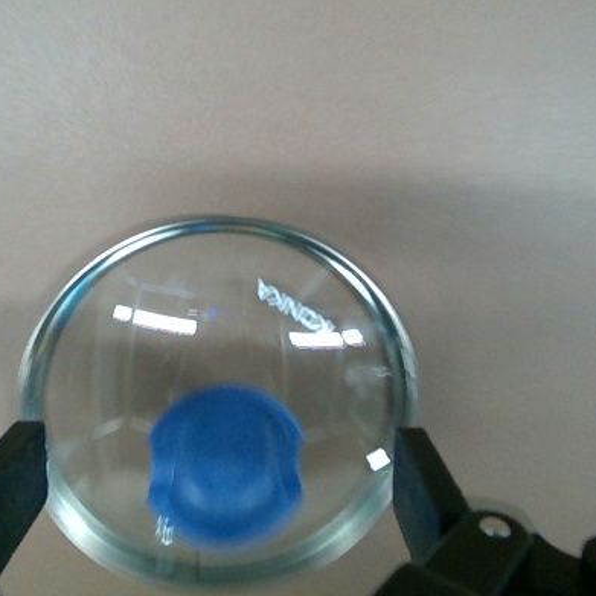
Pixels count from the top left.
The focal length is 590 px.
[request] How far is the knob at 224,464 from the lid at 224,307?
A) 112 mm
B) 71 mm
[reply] B
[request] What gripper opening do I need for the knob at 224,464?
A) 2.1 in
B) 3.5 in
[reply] A
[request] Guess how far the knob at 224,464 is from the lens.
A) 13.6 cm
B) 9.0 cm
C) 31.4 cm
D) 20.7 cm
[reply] D
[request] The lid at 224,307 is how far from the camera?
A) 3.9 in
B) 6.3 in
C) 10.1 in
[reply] C
